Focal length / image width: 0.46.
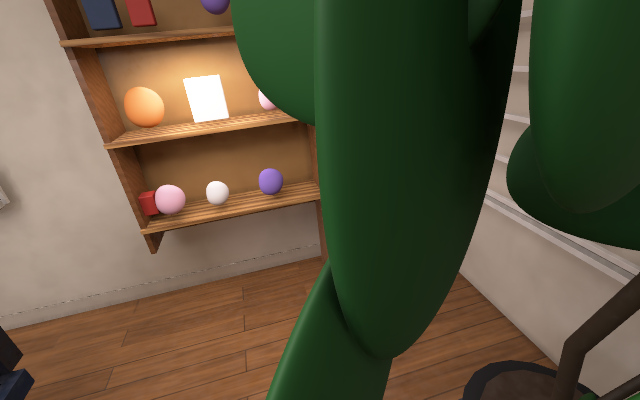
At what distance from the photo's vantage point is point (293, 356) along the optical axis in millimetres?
186

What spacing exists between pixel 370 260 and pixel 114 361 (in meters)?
2.237

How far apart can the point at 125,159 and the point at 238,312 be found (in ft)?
3.863

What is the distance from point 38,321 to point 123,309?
22.72 inches

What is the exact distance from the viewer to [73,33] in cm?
135.2

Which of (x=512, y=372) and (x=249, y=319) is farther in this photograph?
(x=249, y=319)

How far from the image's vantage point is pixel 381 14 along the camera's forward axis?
0.150m

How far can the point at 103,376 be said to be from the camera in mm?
1725

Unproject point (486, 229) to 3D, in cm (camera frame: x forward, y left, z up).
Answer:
(184.0, -101.0, -17.9)

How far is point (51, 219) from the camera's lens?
6.215 feet

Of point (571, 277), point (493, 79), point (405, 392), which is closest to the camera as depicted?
point (493, 79)

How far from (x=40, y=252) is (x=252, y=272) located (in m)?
1.369

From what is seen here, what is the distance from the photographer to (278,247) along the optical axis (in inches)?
94.60

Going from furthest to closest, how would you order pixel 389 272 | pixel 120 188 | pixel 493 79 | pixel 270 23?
pixel 120 188 > pixel 270 23 > pixel 493 79 > pixel 389 272

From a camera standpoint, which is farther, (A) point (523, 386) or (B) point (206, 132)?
(B) point (206, 132)

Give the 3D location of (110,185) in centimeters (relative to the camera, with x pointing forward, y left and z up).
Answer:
(189.8, 131.0, 9.1)

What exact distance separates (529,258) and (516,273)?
147 mm

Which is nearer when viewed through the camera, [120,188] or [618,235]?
[618,235]

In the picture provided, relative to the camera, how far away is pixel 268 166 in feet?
6.618

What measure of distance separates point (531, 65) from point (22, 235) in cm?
263.3

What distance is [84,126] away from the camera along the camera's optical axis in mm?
1732

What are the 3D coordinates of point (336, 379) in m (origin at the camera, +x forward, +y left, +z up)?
(0.220, -0.012, -0.130)

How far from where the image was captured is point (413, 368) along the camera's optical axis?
1.596 metres
